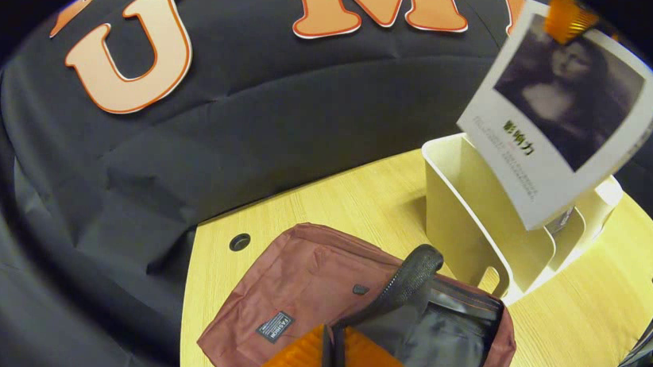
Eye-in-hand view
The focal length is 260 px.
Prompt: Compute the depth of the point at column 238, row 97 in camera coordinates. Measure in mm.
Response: Depth: 439 mm.

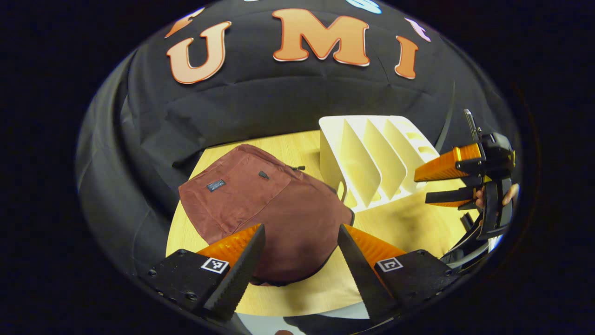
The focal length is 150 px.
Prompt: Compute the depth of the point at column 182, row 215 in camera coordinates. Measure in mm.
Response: Depth: 368 mm.

